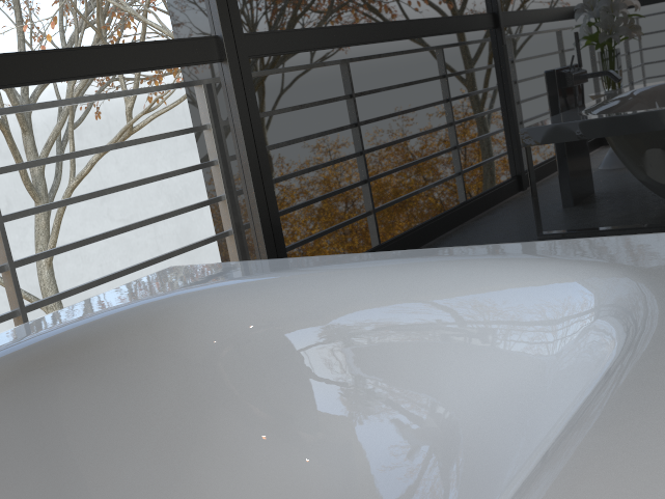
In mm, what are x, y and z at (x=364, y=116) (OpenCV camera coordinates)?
(109, -448, 3111)

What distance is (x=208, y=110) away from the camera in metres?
7.21

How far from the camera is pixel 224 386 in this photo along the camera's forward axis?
1717 millimetres

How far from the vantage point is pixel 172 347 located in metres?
1.72

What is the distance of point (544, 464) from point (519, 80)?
85.9 inches

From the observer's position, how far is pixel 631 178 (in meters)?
2.70

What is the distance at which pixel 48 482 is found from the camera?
150 centimetres

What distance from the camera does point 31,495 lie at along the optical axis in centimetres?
147

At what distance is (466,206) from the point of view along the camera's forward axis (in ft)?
9.83

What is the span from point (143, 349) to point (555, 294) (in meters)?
0.76

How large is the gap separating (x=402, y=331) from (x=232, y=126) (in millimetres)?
5828

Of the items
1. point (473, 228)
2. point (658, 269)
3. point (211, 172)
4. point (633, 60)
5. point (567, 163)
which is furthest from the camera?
point (211, 172)

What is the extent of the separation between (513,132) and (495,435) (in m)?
1.57

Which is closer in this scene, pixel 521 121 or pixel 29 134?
pixel 521 121

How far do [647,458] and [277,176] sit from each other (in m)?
2.69

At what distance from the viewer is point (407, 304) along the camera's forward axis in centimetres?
161

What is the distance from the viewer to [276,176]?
336 centimetres

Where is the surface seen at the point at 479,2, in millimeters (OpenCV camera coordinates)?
(449, -752, 2807)

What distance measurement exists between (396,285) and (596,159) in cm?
133

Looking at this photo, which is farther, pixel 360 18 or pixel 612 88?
pixel 360 18

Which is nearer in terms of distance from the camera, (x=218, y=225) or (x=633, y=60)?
(x=633, y=60)

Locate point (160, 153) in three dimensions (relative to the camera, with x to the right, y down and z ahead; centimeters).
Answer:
(-90, -50, 482)

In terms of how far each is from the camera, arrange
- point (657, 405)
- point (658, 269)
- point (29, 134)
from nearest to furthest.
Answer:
1. point (657, 405)
2. point (658, 269)
3. point (29, 134)
